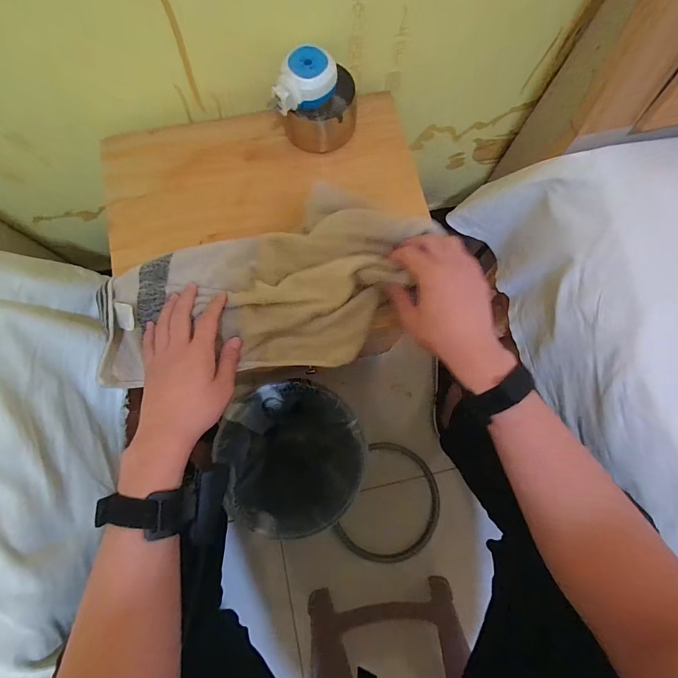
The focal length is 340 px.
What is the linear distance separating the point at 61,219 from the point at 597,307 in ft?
2.911

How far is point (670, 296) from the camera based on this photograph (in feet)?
1.329

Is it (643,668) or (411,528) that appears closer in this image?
(643,668)

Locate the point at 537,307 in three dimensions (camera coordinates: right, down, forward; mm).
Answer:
(313, -50, 543)

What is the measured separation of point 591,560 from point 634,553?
30 millimetres

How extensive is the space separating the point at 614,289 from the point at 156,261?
56.2 cm

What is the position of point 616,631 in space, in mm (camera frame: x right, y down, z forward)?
(205, 217, 254)

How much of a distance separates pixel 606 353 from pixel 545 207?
222 mm

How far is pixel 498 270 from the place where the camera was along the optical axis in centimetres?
61.4

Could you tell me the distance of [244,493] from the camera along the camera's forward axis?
651mm

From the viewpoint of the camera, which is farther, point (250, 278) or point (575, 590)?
point (250, 278)

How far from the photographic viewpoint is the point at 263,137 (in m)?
0.465

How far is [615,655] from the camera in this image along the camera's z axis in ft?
0.828

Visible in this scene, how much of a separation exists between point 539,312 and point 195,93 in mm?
579

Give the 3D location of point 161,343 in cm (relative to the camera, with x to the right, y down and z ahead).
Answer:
(-18.4, 0.4, 35.6)

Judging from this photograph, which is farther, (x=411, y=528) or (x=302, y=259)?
(x=411, y=528)

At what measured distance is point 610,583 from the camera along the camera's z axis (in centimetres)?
26.2

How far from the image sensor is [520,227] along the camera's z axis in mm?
550

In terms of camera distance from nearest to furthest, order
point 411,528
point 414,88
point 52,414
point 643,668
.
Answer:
point 643,668 → point 52,414 → point 414,88 → point 411,528

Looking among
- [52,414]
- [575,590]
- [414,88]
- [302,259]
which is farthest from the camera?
[414,88]

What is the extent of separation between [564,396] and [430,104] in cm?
53.4

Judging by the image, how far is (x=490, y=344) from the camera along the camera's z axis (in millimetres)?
313

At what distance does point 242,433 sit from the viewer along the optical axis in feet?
1.981
